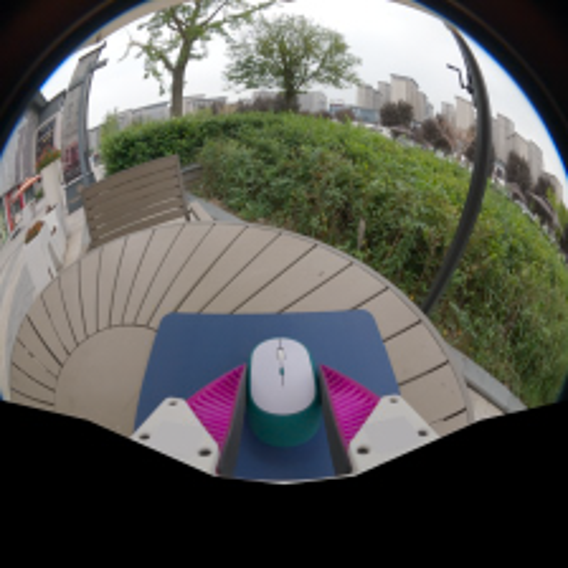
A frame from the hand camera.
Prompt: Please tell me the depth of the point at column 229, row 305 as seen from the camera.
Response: Approximately 0.266 m

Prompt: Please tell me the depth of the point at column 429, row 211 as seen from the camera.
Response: Approximately 0.987 m

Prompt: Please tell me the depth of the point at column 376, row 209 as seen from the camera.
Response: Approximately 1.280 m

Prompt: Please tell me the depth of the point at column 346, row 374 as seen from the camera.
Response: Approximately 0.198 m

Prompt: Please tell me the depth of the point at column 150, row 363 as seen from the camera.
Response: Approximately 0.192 m

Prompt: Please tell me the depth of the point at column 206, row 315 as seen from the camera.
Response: Approximately 0.246 m

